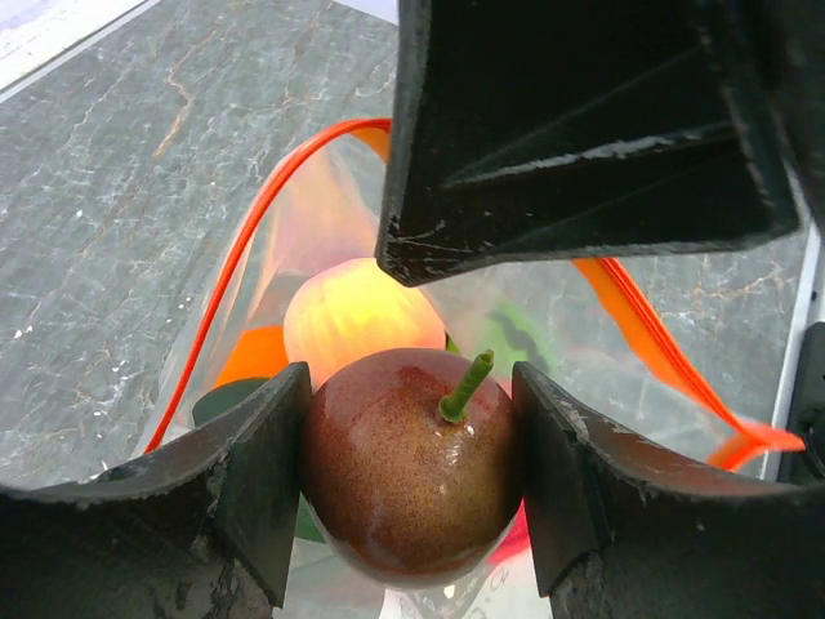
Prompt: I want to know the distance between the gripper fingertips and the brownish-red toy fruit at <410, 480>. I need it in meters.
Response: The brownish-red toy fruit at <410, 480> is 0.049 m away.

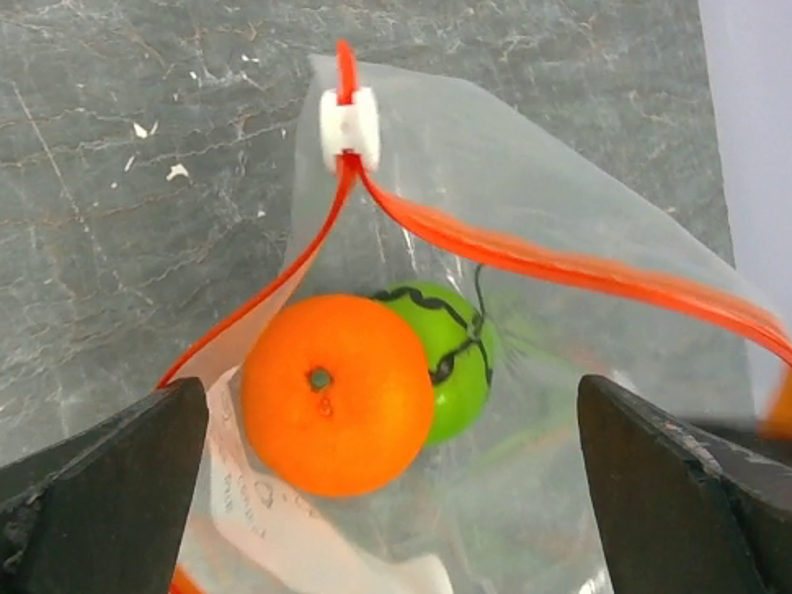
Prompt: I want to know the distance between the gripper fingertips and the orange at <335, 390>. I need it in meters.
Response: The orange at <335, 390> is 0.102 m away.

